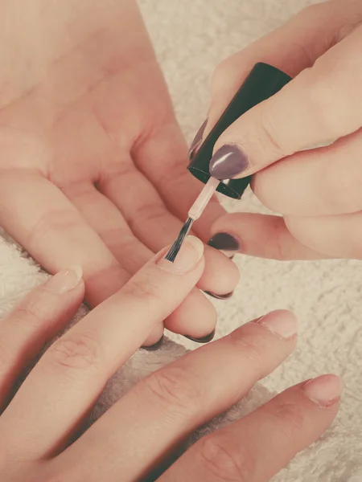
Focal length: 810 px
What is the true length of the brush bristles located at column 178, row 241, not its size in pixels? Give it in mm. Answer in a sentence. Tip to tip, the brush bristles located at column 178, row 241 measures about 13 millimetres.
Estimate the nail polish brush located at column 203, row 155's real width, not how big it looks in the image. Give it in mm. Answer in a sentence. The breadth of the nail polish brush located at column 203, row 155 is about 15 millimetres.
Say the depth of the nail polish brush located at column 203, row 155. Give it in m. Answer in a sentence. In this image, the depth of the nail polish brush located at column 203, row 155 is roughly 0.206 metres.
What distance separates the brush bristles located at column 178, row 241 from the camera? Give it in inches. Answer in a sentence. The distance from the camera to the brush bristles located at column 178, row 241 is 8.2 inches.
